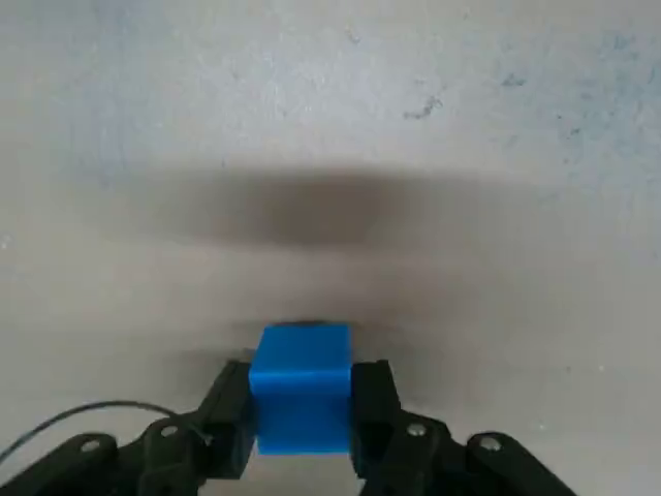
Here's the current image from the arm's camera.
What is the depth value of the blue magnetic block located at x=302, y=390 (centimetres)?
12.6 centimetres
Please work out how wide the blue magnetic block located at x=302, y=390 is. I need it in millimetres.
32 millimetres
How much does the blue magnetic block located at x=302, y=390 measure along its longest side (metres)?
0.047 metres
